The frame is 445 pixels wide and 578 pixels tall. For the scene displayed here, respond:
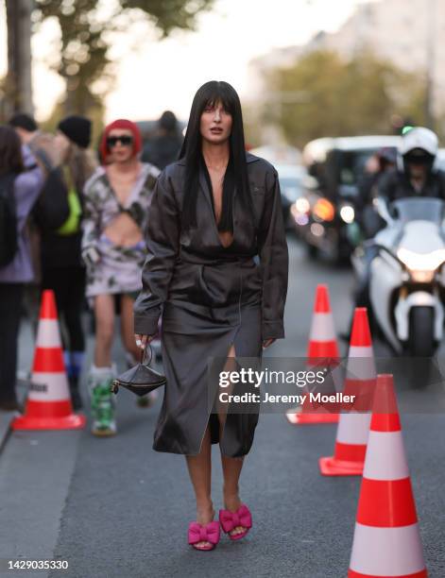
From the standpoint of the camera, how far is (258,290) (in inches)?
336

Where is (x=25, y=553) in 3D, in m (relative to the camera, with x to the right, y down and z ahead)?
(-0.78, 1.05, 8.46)

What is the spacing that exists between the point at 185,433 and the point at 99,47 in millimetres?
39312

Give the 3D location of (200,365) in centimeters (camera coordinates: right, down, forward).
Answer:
(-9, 30, 843)

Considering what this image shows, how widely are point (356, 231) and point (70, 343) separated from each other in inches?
251

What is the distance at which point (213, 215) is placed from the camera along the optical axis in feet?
27.4

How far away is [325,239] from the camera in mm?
32199

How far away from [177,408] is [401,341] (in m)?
6.21

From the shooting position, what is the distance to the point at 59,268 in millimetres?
13716

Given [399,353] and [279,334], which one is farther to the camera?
[399,353]

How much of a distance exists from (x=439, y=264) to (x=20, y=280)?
3.05 m

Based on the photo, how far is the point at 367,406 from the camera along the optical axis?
10.9 metres

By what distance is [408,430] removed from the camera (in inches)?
494

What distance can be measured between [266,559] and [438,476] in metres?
2.45

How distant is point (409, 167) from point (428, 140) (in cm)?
41

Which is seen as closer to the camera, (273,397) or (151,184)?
(273,397)

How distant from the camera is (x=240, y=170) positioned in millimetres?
8322

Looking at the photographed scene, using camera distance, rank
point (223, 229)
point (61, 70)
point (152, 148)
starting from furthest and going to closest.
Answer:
point (61, 70), point (152, 148), point (223, 229)

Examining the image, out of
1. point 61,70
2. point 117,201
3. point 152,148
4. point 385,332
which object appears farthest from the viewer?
point 61,70

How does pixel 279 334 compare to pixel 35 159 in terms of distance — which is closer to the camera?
pixel 279 334

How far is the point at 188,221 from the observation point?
27.3 feet

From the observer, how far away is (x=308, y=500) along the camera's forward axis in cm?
986

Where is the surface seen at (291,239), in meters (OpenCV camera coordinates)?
(1.56, -1.12, 48.13)
